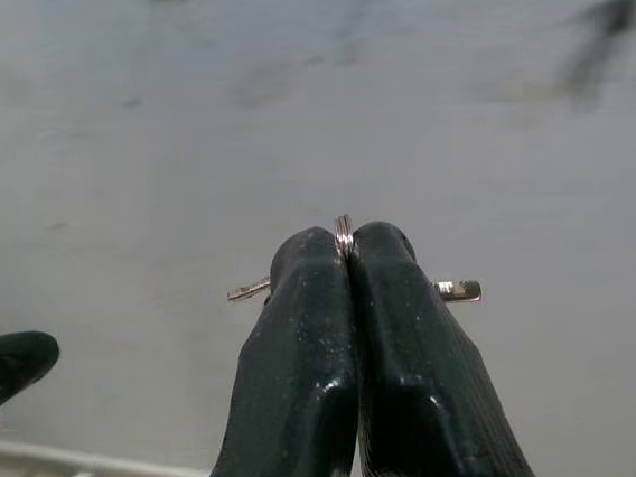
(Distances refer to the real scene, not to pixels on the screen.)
Measure how far the point at column 368, row 41 and the point at column 602, row 22 are from each other. Answer: Estimated: 22.3 centimetres.
which one is more distant the point at column 543, row 124 or the point at column 2, row 357 Answer: The point at column 543, row 124 is the farther one.
From the viewpoint of this shot, is the point at column 562, row 102 under 23 centimetres away? Answer: nope
So how far away from us is the point at column 467, row 349 in this picture? Answer: 6.4 centimetres from the camera.
Give me the depth of the point at column 602, row 22. Answer: Roughly 42.8 centimetres.
At what distance from the camera does the point at column 368, row 41 appear? Answer: That's 48.5 centimetres.
